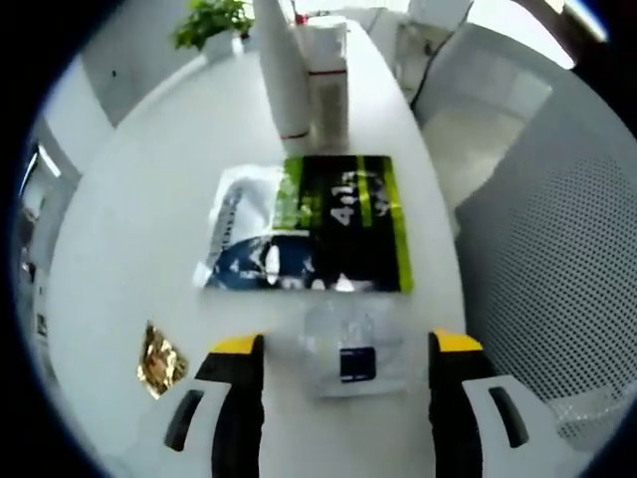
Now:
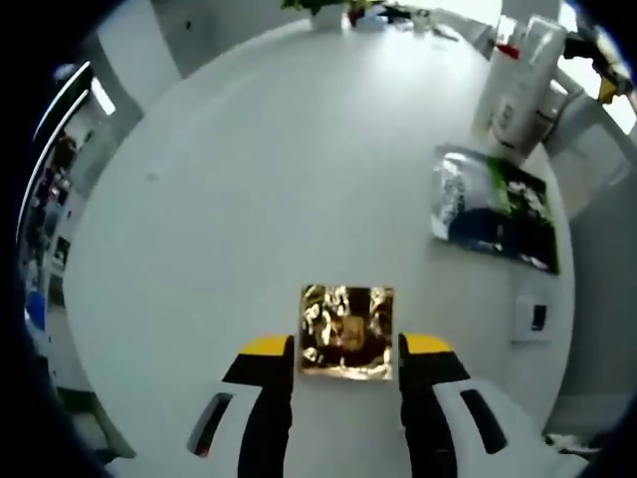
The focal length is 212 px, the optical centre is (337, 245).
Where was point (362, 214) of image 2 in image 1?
[158, 273]
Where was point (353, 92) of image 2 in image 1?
[187, 140]
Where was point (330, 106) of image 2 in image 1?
[165, 165]
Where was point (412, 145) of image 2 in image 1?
[205, 186]
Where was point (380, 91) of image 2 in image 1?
[209, 128]
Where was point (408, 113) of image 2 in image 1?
[219, 145]
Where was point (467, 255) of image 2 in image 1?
[230, 297]
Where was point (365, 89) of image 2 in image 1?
[198, 132]
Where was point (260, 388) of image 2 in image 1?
on the gripper
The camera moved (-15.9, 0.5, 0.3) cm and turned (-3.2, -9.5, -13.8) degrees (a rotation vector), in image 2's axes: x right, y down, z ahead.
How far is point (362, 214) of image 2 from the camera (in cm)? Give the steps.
Same point in image 1: (158, 273)
Lens distortion: too large to triangulate
Estimated depth: about 16.4 cm
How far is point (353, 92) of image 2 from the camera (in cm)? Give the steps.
Same point in image 1: (187, 140)
Lens distortion: too large to triangulate
Estimated depth: about 23.9 cm
